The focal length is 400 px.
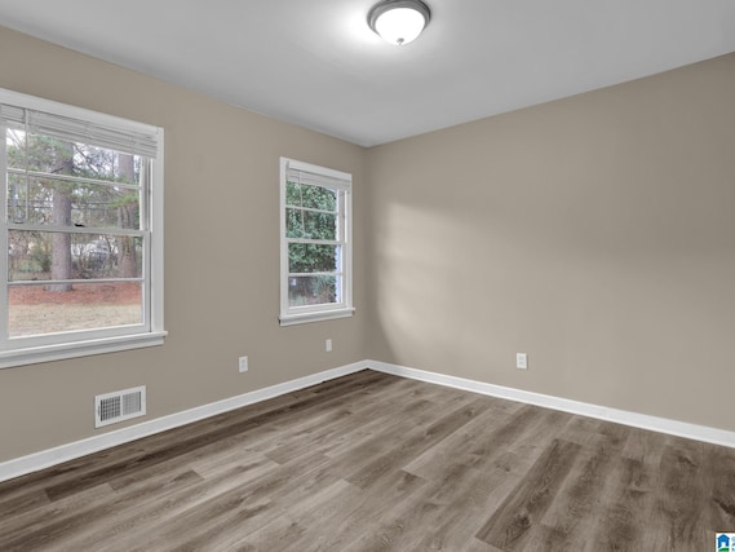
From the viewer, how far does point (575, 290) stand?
338 cm

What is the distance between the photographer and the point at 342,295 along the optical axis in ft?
15.0

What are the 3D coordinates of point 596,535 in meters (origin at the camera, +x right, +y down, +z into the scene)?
(1.03, 1.17, 1.86)

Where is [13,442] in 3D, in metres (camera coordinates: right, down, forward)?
(-2.07, 0.97, 2.26)

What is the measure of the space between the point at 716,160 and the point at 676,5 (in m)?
1.13

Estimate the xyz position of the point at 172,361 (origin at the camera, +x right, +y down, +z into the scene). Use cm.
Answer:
(-148, 65, 299)

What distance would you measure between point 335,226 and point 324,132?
3.29 ft

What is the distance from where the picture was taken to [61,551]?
168 cm

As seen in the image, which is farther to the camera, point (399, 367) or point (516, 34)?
point (399, 367)

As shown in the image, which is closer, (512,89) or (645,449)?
(645,449)

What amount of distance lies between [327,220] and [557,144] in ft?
7.55

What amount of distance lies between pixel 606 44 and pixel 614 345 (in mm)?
2130

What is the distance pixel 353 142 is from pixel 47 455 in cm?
385

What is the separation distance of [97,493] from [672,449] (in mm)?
3507

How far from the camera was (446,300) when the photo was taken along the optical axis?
13.5 ft

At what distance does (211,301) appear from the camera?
3230 mm

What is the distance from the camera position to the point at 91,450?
254 centimetres

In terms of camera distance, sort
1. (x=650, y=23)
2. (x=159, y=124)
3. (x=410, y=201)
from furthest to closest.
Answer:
1. (x=410, y=201)
2. (x=159, y=124)
3. (x=650, y=23)

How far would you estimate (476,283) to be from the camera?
391 cm

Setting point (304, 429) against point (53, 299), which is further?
point (304, 429)

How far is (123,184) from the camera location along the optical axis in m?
2.76

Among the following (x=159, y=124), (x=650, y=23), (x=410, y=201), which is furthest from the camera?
(x=410, y=201)

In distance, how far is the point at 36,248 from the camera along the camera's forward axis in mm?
2392
